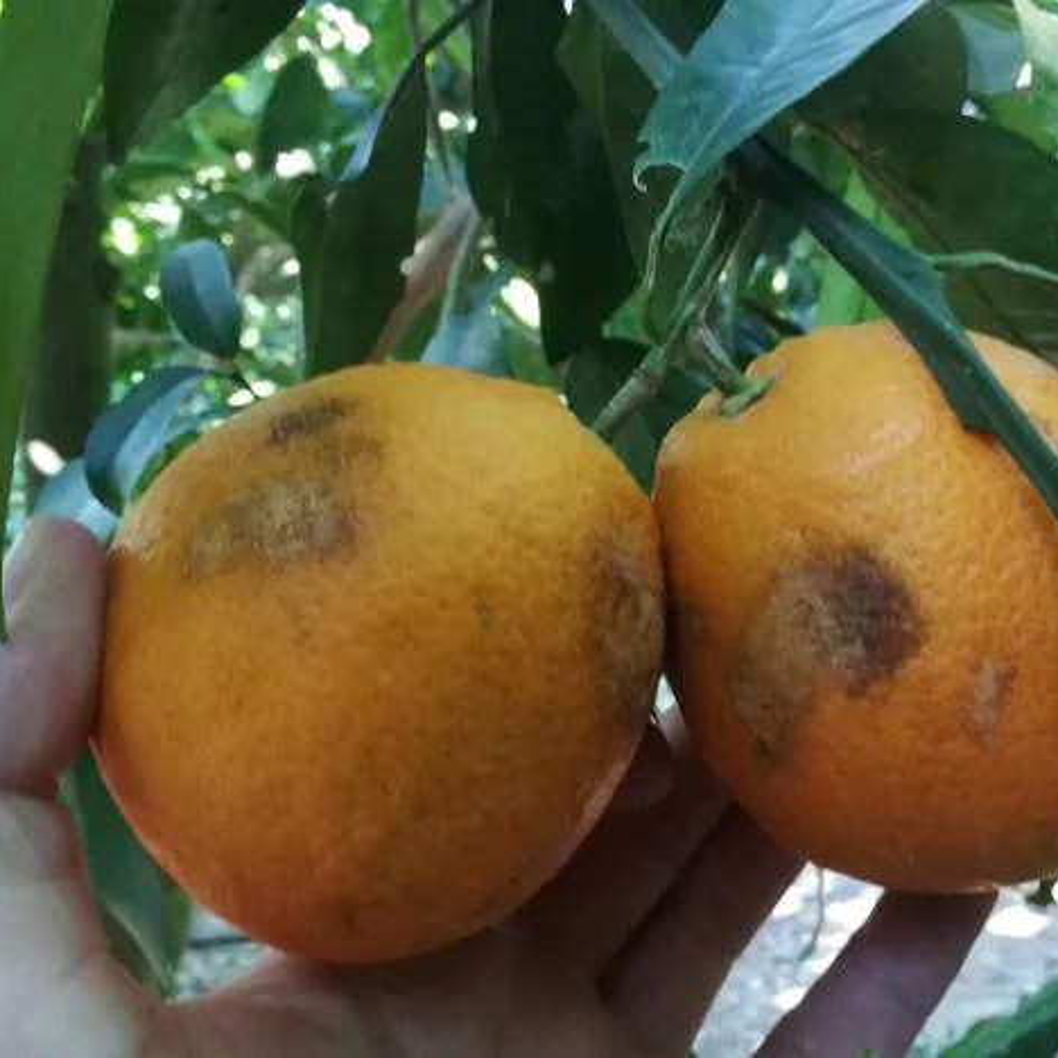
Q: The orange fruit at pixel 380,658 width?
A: Somewhere near 3.2 inches.
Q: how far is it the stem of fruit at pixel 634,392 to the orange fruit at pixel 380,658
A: Roughly 2.3 inches in a straight line.
